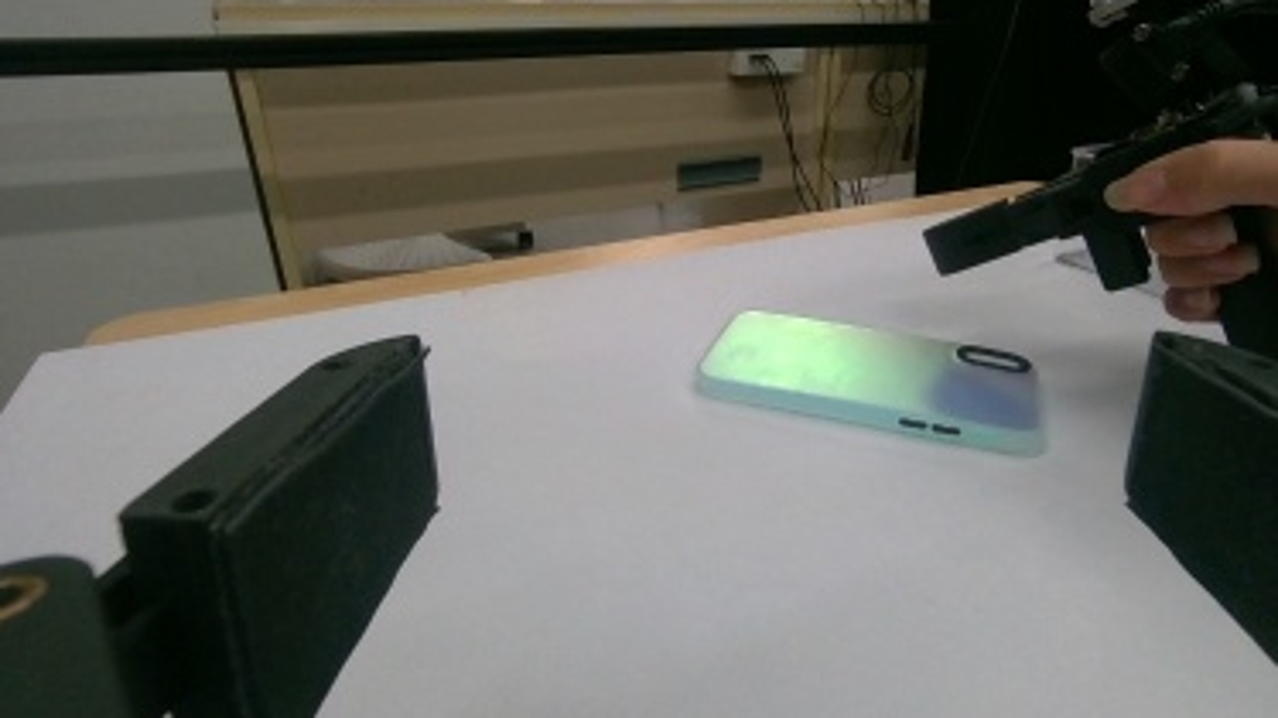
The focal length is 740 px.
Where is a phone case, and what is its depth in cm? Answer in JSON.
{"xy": [910, 384], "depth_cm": 32.1}
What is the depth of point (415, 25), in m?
1.242
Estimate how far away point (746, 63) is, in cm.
158.3
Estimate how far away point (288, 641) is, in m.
0.063
